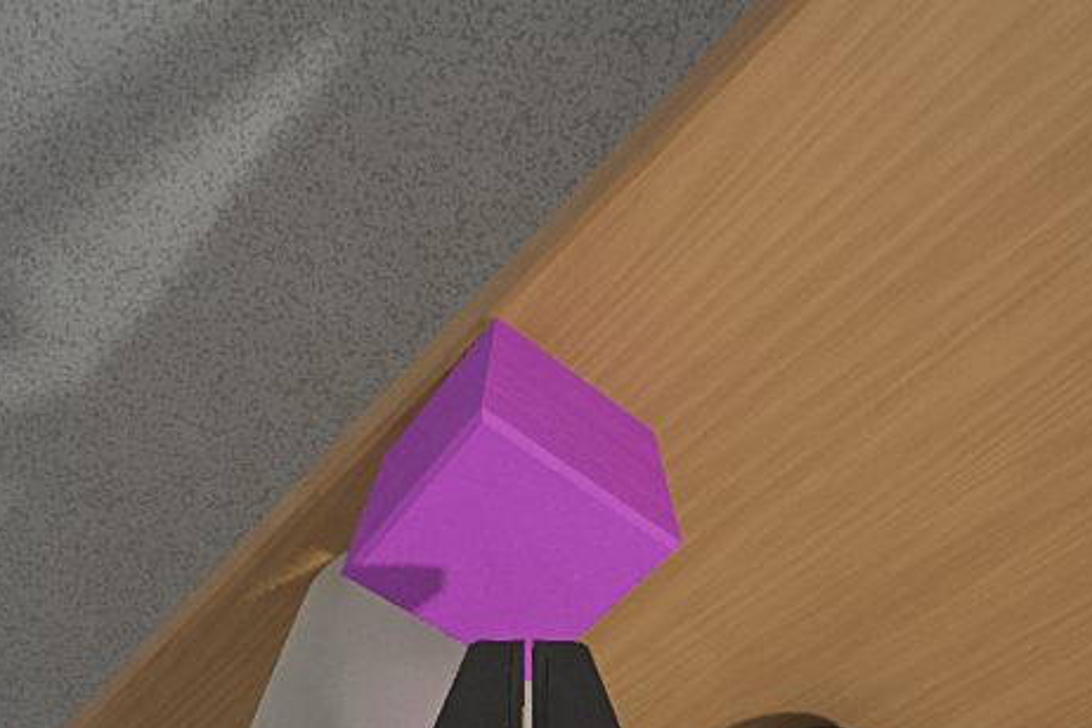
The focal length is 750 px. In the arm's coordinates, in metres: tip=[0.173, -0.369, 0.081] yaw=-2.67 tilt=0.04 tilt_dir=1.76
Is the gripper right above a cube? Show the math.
Cube: pixel (514, 502)
Spot straight below the gripper: (533, 513)
Gap right in the picture ≈ -0.004 m
Gap up in the picture ≈ 0.002 m
Picture right, in the arm's axes = (cos(yaw), sin(yaw)) = (cos(-2.67), sin(-2.67)) = (-0.891, -0.454)
Picture up, in the arm's axes = (-sin(yaw), cos(yaw)) = (0.454, -0.891)
Move = gap right × picture right + gap up × picture up = -0.004 × (-0.891, -0.454) + 0.002 × (0.454, -0.891) = (0.004, 0.000) m
Target = tip + move = (0.173, -0.369) + (0.004, 0.000) = (0.177, -0.369) m
Distance to move = √(0.004² + 0.000²) = 0.004 m
Lined up (within 0.02 m)? 0.004 < 0.02, so yes
